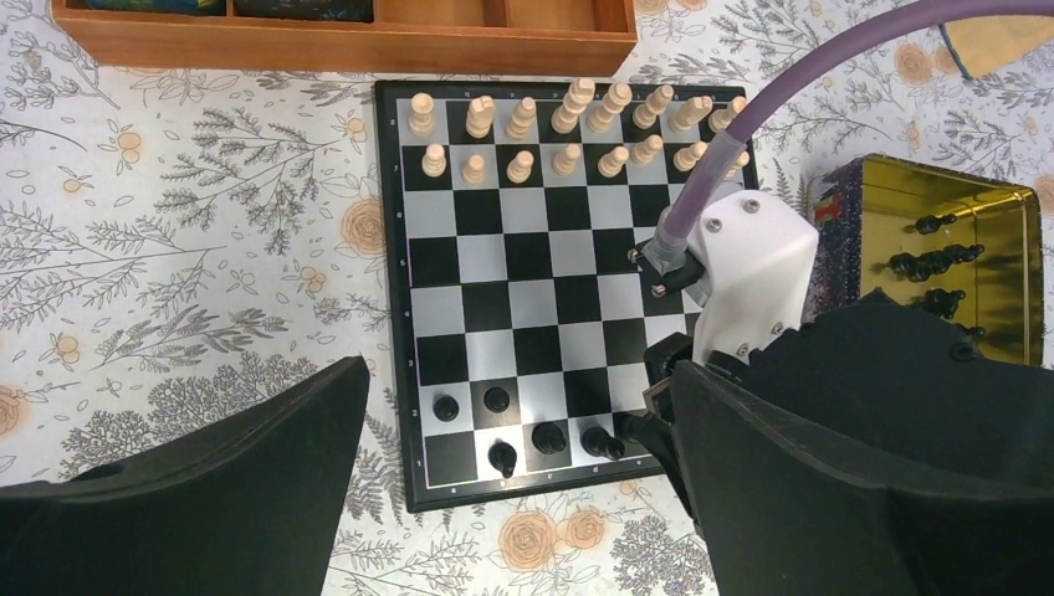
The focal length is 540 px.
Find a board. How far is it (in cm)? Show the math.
Location: (528, 316)
Endpoints: (559, 83), (559, 488)
Apparent span = 488 - 83 = 405 px
Real span ~ 28.2 cm
Distance from the camera = focal length * real span / apparent span = 540 * 28.2 / 405 = 37.6 cm
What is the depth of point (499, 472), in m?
0.34
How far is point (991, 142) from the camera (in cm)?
48.9
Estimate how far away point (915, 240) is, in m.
0.45
